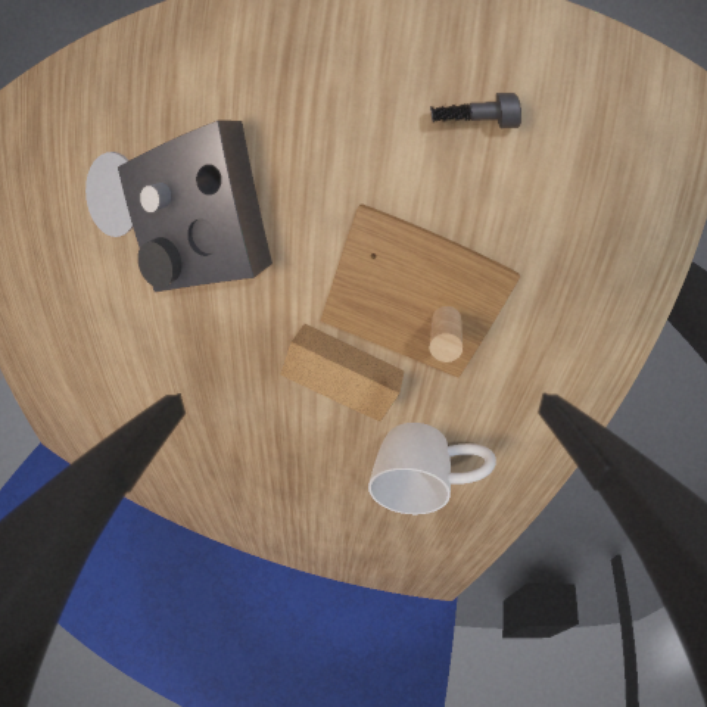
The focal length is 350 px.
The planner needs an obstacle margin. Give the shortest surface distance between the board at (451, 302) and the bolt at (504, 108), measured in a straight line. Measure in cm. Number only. 6.8
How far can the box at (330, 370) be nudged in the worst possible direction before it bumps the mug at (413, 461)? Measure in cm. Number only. 2.9
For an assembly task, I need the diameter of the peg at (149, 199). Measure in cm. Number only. 2.0
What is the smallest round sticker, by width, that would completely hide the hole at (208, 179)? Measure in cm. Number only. 2.2
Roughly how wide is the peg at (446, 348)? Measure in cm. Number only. 2.1
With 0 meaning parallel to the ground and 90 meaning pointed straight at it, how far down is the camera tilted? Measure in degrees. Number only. 54
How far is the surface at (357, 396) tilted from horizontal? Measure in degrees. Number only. 0
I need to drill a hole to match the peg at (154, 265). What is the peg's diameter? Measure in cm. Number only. 3.9
